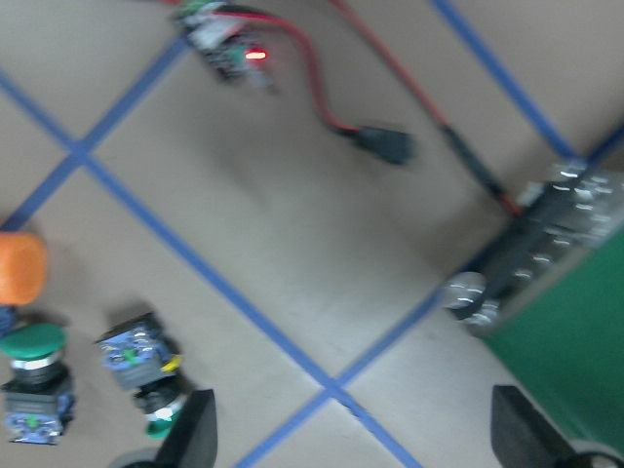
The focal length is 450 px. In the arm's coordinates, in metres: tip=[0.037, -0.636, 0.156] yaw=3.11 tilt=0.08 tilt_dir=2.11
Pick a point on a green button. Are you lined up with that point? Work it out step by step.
Green button: at (33, 341)
Spot straight below the gripper: (324, 275)
Offset right in the picture ≈ -0.194 m
Offset up in the picture ≈ -0.031 m
Picture right, in the arm's axes = (cos(yaw), sin(yaw)) = (cos(3.11), sin(3.11)) = (-1.000, 0.032)
Picture up, in the arm's axes = (-sin(yaw), cos(yaw)) = (-0.032, -1.000)
Move = offset right × picture right + offset up × picture up = -0.194 × (-1.000, 0.032) + (-0.031) × (-0.032, -1.000) = (0.195, 0.025) m
Goal = tip + move = (0.037, -0.636) + (0.195, 0.025) = (0.232, -0.611) m
Length of the move = √(0.195² + 0.025²) = 0.197 m
Lined up (within 0.02 m)? 0.197 ≥ 0.02, so no
